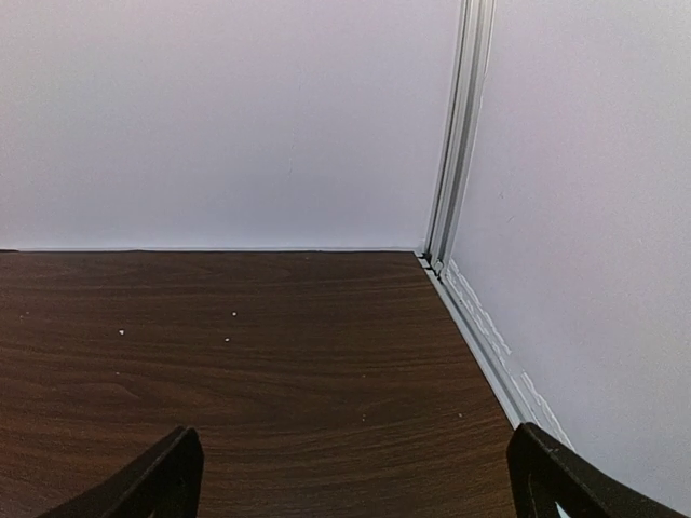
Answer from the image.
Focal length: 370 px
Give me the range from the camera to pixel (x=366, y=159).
approx. 17.7in

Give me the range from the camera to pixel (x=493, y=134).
approx. 15.1in

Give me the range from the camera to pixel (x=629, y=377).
approx. 7.7in

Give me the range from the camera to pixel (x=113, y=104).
approx. 14.3in

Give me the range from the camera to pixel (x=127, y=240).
approx. 17.0in

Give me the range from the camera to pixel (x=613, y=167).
approx. 8.6in

